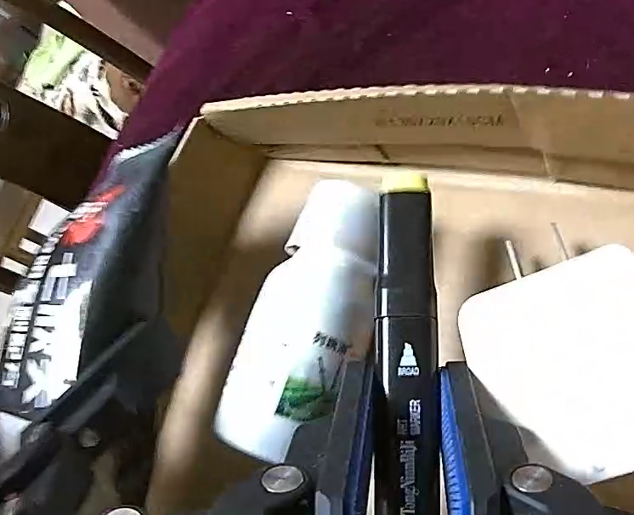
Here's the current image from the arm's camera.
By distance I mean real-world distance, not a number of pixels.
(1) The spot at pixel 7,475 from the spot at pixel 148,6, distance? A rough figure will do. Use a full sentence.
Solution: The Euclidean distance from the spot at pixel 7,475 to the spot at pixel 148,6 measures 125 centimetres.
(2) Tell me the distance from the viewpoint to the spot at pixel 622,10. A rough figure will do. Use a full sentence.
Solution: The range from the camera to the spot at pixel 622,10 is 15 centimetres.
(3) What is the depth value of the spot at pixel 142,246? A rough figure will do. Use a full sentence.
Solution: The distance between the lens and the spot at pixel 142,246 is 15 centimetres.
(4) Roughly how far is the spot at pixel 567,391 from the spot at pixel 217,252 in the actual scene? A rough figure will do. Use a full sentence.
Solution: Taking depth into account, the spot at pixel 567,391 and the spot at pixel 217,252 are 15 centimetres apart.
